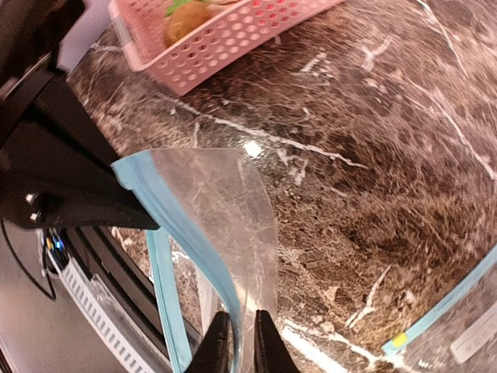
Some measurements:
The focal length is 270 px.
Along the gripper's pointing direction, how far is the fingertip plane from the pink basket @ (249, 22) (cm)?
24.9 cm
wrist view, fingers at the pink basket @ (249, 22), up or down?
up
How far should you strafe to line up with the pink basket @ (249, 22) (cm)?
right: 0.8 cm
